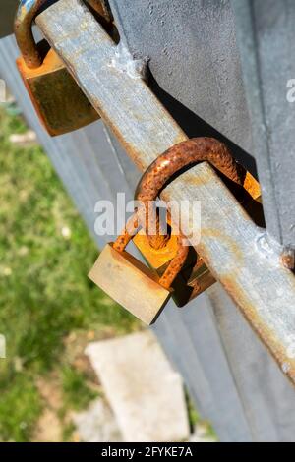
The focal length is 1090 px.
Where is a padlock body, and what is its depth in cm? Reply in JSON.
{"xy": [56, 95], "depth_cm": 51.9}
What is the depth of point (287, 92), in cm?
37.0
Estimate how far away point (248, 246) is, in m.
0.403
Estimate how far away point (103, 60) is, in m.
0.452
